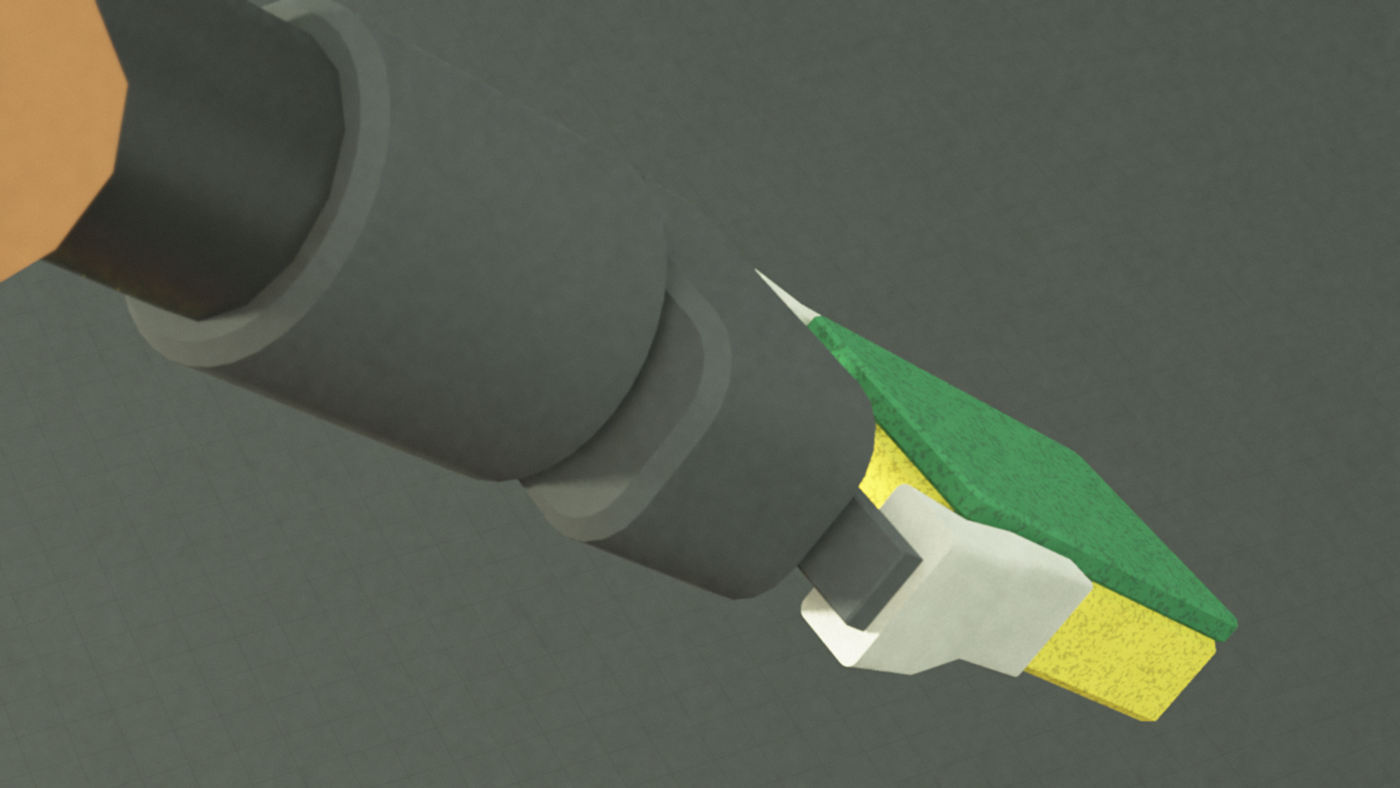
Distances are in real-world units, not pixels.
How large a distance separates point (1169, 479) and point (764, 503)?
0.66 m

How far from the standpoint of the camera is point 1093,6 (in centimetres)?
134.5

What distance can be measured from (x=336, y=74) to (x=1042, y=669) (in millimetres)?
211

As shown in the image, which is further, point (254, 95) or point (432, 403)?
point (432, 403)

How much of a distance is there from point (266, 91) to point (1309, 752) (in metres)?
0.69

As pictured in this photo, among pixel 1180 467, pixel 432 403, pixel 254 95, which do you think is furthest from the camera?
pixel 1180 467

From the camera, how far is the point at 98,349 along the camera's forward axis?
3.643ft

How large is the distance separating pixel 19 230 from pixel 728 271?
15.0cm

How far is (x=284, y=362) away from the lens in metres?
0.41

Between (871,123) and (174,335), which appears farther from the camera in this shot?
(871,123)

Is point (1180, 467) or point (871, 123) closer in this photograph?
point (1180, 467)

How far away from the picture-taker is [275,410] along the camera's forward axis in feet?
3.58

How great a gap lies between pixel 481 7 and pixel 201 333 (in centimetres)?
91.8

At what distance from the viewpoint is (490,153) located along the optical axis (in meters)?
0.42

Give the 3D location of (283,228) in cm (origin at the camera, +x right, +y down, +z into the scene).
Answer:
(-6.0, -2.4, 39.6)

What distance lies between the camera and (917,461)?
51.7 centimetres

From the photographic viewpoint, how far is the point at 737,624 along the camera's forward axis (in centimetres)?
102.1

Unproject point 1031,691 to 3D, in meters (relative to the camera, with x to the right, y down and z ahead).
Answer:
(0.120, 0.108, 1.005)

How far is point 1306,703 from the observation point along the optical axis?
39.76 inches

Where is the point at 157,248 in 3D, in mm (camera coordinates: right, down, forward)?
(-76, -20, 388)

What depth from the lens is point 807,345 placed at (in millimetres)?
470

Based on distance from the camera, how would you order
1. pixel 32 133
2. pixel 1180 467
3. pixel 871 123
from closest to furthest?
pixel 32 133
pixel 1180 467
pixel 871 123

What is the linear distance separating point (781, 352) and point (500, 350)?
0.05 metres
